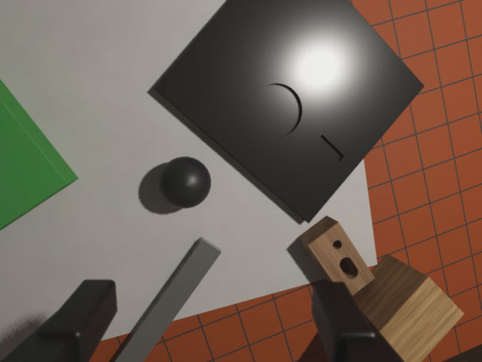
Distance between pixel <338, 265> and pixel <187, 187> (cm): 14.7
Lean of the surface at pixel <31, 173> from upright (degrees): 90
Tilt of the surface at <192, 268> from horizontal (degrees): 0
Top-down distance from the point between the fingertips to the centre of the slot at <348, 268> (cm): 14.9
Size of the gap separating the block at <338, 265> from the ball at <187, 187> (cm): 9.4
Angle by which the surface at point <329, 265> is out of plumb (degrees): 90
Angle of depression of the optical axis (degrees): 77
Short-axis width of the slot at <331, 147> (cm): 0.6
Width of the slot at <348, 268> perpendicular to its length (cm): 1.2
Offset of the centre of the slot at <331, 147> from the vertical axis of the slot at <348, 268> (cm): 10.3
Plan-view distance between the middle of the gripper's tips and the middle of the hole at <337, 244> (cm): 13.0
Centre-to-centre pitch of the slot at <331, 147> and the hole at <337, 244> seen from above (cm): 8.1
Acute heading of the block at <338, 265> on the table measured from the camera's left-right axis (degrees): 55
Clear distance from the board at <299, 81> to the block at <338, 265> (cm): 0.9
